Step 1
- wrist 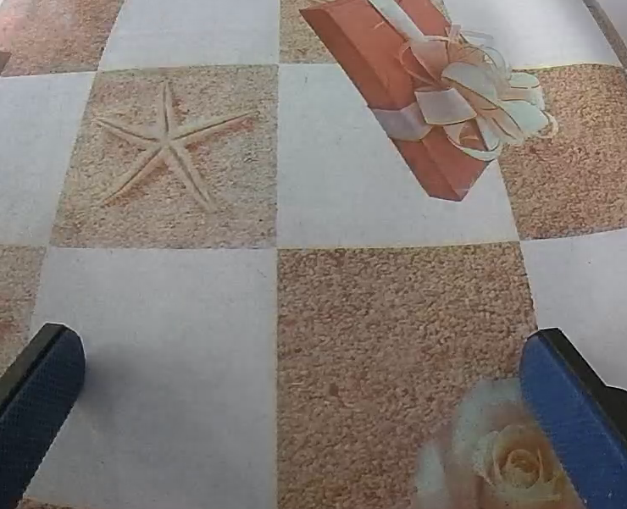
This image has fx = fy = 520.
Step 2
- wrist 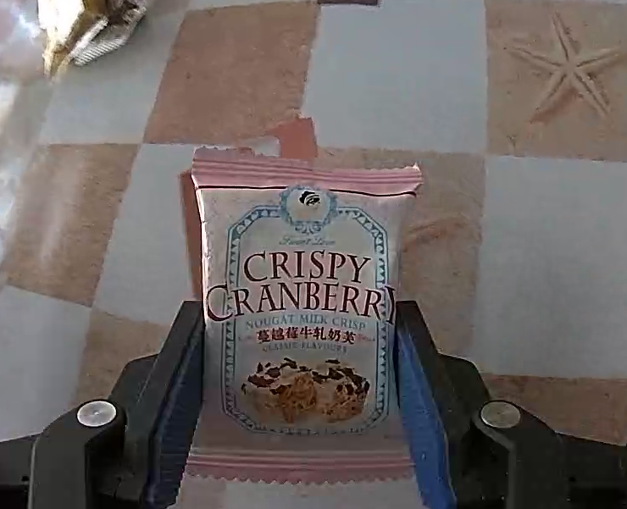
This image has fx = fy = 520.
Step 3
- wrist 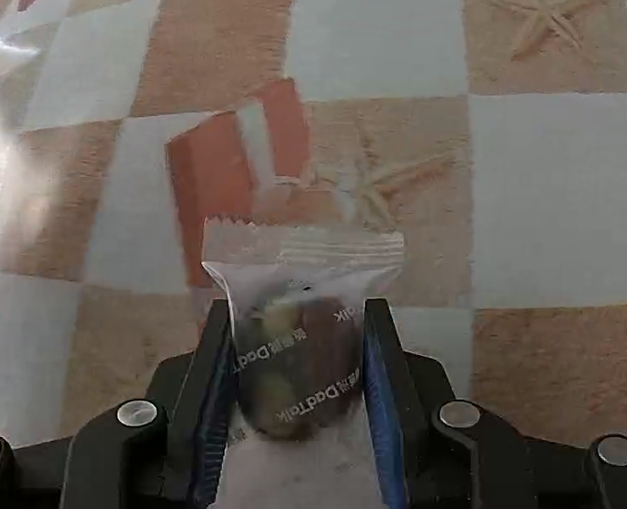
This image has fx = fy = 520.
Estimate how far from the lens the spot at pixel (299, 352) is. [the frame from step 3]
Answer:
Somewhere near 11.4 cm.
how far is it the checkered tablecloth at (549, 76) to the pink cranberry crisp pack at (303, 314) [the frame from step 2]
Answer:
About 11.7 cm.
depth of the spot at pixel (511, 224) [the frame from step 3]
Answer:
It's roughly 13.6 cm from the lens.
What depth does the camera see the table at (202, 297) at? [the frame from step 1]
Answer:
I'd estimate 12.2 cm.
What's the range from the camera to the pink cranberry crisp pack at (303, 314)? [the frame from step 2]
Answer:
Its depth is about 10.4 cm.
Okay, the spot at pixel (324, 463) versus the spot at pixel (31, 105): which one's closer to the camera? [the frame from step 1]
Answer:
The spot at pixel (324, 463) is closer to the camera.
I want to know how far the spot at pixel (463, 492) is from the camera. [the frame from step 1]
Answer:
Close to 10.0 cm.
